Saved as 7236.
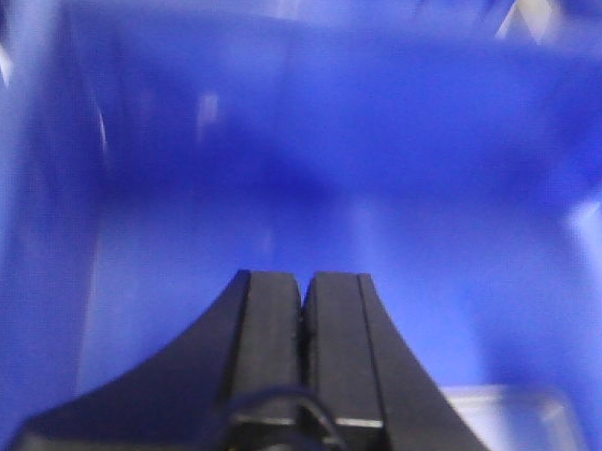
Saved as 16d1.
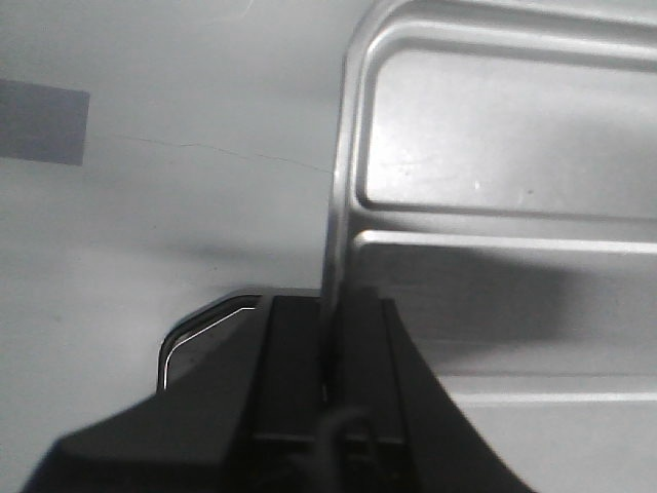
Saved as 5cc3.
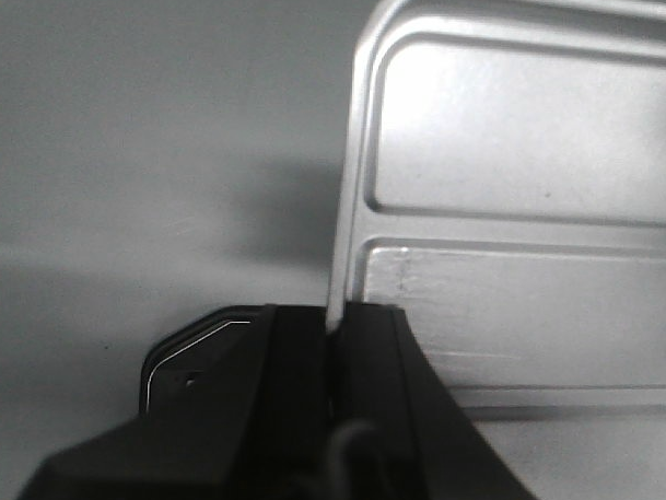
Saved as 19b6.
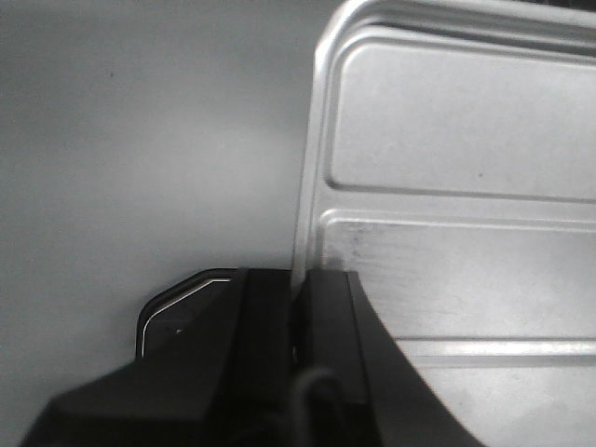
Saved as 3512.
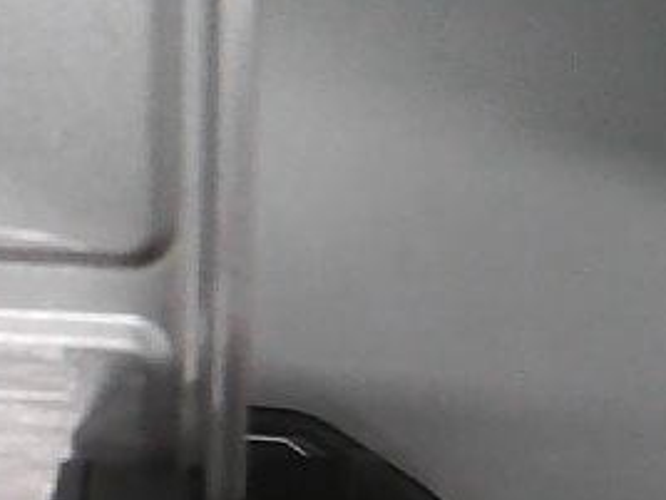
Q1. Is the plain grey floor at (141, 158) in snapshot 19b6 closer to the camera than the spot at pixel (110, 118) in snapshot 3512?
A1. no

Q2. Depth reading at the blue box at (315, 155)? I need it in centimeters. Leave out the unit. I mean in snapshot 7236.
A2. 37.4

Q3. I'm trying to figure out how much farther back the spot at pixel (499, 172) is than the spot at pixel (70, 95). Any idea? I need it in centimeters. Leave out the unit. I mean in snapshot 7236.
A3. 13.9

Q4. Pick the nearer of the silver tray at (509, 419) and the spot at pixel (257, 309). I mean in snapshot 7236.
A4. spot at pixel (257, 309)

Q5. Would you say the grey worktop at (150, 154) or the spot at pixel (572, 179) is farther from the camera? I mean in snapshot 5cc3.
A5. grey worktop at (150, 154)

